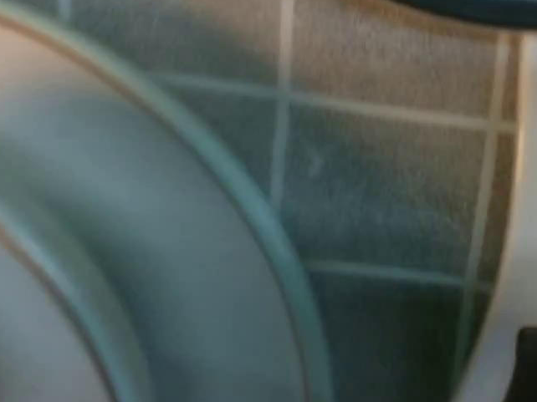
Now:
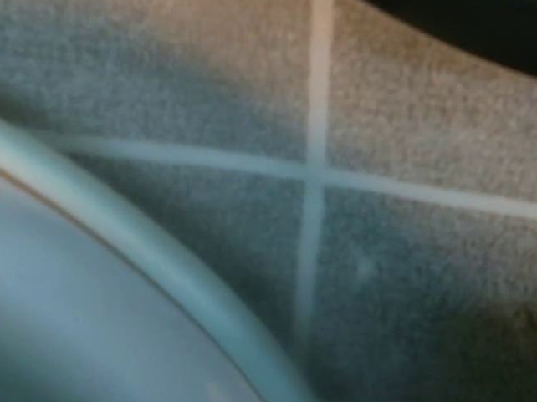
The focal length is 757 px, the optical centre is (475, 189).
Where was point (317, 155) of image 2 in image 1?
[284, 81]
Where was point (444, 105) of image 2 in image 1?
[364, 46]
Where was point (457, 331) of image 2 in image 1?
[377, 203]
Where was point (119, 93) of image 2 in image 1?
[160, 40]
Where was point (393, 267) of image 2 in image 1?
[334, 157]
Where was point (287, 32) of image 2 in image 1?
[267, 1]
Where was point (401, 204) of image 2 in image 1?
[339, 113]
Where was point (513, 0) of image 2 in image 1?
out of view
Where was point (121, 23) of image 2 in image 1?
out of view
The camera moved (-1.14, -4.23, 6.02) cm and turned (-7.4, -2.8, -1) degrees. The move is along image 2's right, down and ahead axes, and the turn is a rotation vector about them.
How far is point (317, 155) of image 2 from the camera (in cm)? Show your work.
In image 1: (284, 81)
Lens distortion: small
Corrected for the turn = (284, 81) rotated by (7.4, 2.8, 1) degrees = (321, -23)
Disparity in y = -23 − 155 = -178 px
Pixels from centre = -23 − 189 = -212 px
Depth = (focal length × move down − pixels from centre × move ahead) ÷ disparity = (757 × (-4.23) − (-212) × 6.02) ÷ (-178) = (-3202.11 − (-1276.24)) ÷ (-178) = -1925.87 ÷ (-178) = 10.8 cm
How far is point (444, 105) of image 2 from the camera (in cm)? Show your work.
In image 1: (364, 46)
Lens distortion: small
Corrected for the turn = (364, 46) rotated by (7.4, 2.8, 1) degrees = (402, -59)
Disparity in y = -59 − 105 = -164 px
Pixels from centre = -59 − 189 = -248 px
Depth = (focal length × move down − pixels from centre × move ahead) ÷ disparity = (757 × (-4.23) − (-248) × 6.02) ÷ (-164) = (-3202.11 − (-1492.96)) ÷ (-164) = -1709.15 ÷ (-164) = 10.4 cm
